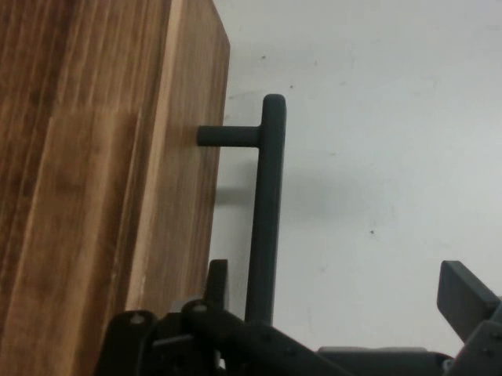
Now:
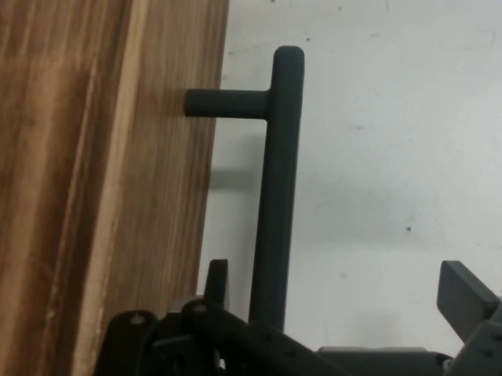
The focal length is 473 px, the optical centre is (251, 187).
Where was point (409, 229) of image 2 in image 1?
[372, 232]
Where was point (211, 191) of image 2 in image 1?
[216, 205]
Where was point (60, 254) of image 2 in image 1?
[118, 237]
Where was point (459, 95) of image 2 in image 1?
[409, 128]
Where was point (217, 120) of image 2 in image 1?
[221, 148]
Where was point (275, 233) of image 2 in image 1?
[265, 231]
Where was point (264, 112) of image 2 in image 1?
[257, 142]
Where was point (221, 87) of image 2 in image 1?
[224, 124]
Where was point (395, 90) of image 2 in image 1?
[360, 125]
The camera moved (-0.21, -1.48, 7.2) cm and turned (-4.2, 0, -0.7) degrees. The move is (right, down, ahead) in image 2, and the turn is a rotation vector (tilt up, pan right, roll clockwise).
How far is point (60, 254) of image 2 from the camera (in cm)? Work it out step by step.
Match in image 1: (118, 237)
Lens distortion: small
Without the rotation = (118, 237) rotated by (4.2, 0, 0.7) degrees = (118, 201)
Disparity in x = 118 − 60 = 58 px
Pixels from centre = 118 − 251 = -133 px
Depth = (focal length × move right − pixels from centre × move ahead) / disparity = (473 × (-0.21) − (-133) × 7.2) / 58 = (-99.33 − (-957.6)) / 58 = 858.27 / 58 = 14.8 cm
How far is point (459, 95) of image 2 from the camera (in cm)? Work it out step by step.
Match in image 1: (409, 128)
Lens distortion: small
Without the rotation = (409, 128) rotated by (4.2, 0, 0.7) degrees = (412, 94)
Disparity in x = 412 − 459 = -47 px
Pixels from centre = 412 − 251 = 161 px
Depth = (focal length × move right − pixels from centre × move ahead) / disparity = (473 × (-0.21) − 161 × 7.2) / (-47) = (-99.33 − 1159.2) / (-47) = -1258.53 / (-47) = 26.8 cm
